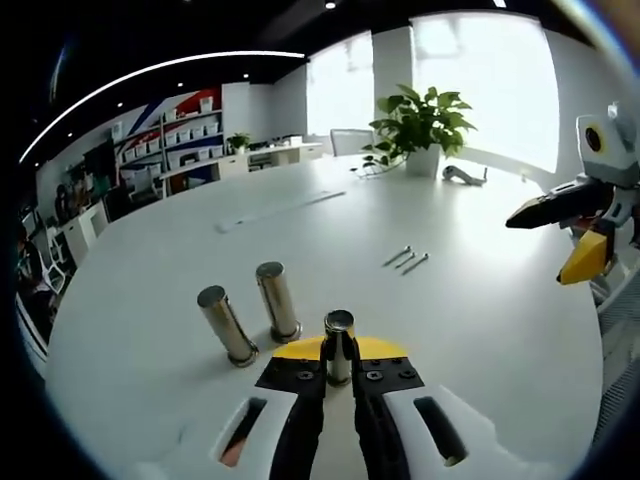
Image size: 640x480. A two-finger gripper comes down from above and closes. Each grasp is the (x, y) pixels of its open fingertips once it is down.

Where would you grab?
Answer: [[202, 341], [252, 314]]

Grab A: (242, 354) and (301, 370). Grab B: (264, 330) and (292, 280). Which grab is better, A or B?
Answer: B

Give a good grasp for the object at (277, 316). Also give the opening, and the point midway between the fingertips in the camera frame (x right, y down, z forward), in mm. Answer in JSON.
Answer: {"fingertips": [[250, 310], [305, 296]], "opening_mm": 42, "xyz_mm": [-40, 43, 145]}

